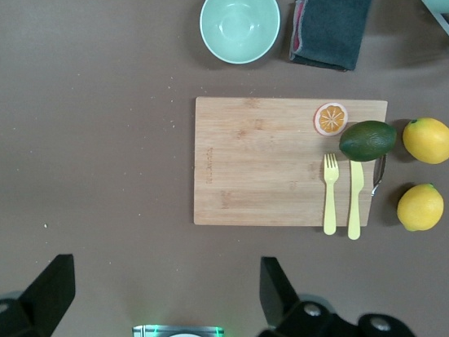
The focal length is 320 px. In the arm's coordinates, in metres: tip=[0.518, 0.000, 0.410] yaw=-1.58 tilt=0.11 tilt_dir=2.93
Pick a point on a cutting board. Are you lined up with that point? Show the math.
Cutting board: at (260, 149)
Spot straight below the gripper: (187, 131)
Gap right in the picture ~ 0.127 m
Gap up in the picture ~ -0.032 m
Picture right, in the arm's axes = (cos(yaw), sin(yaw)) = (cos(-1.58), sin(-1.58)) = (-0.009, -1.000)
Picture up, in the arm's axes = (-sin(yaw), cos(yaw)) = (1.000, -0.009)
Move = gap right * picture right + gap up * picture up = 0.127 * (-0.009, -1.000) + (-0.032) * (1.000, -0.009) = (-0.033, -0.127) m
Goal = tip + move = (0.518, 0.000) + (-0.033, -0.127) = (0.485, -0.127) m
Length of the move = sqrt((-0.033)**2 + (-0.127)**2) = 0.131 m
Lined up (within 0.02 m)? 0.131 >= 0.02, so no
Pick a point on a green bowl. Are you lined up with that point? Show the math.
Green bowl: at (240, 11)
Spot straight below the gripper: (187, 131)
Gap right in the picture ~ 0.087 m
Gap up in the picture ~ 0.196 m
Picture right, in the arm's axes = (cos(yaw), sin(yaw)) = (cos(-1.58), sin(-1.58)) = (-0.009, -1.000)
Picture up, in the arm's axes = (-sin(yaw), cos(yaw)) = (1.000, -0.009)
Move = gap right * picture right + gap up * picture up = 0.087 * (-0.009, -1.000) + 0.196 * (1.000, -0.009) = (0.195, -0.089) m
Goal = tip + move = (0.518, 0.000) + (0.195, -0.089) = (0.713, -0.089) m
Length of the move = sqrt(0.195**2 + (-0.089)**2) = 0.214 m
Lined up (within 0.02 m)? 0.214 >= 0.02, so no
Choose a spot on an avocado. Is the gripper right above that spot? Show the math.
Avocado: at (367, 139)
Spot straight below the gripper: (187, 131)
Gap right in the picture ~ 0.283 m
Gap up in the picture ~ -0.004 m
Picture right, in the arm's axes = (cos(yaw), sin(yaw)) = (cos(-1.58), sin(-1.58)) = (-0.009, -1.000)
Picture up, in the arm's axes = (-sin(yaw), cos(yaw)) = (1.000, -0.009)
Move = gap right * picture right + gap up * picture up = 0.283 * (-0.009, -1.000) + (-0.004) * (1.000, -0.009) = (-0.007, -0.283) m
Goal = tip + move = (0.518, 0.000) + (-0.007, -0.283) = (0.511, -0.283) m
Length of the move = sqrt((-0.007)**2 + (-0.283)**2) = 0.283 m
Lined up (within 0.02 m)? 0.283 >= 0.02, so no
